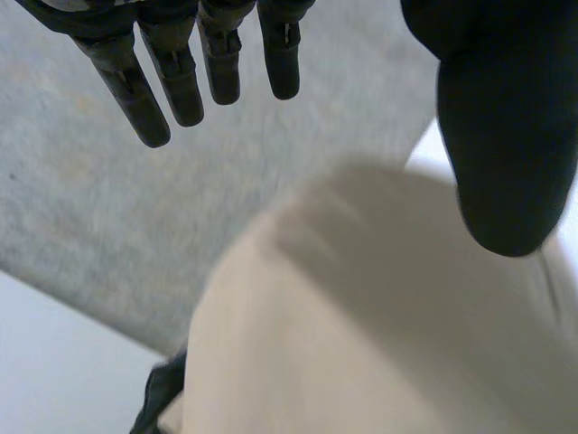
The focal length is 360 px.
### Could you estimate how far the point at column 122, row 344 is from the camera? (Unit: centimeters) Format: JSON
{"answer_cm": 50.7}

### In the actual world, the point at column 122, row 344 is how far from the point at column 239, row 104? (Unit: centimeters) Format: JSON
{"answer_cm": 38.8}

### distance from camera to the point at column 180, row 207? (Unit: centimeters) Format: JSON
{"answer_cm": 53.0}

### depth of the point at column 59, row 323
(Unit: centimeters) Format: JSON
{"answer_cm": 47.3}

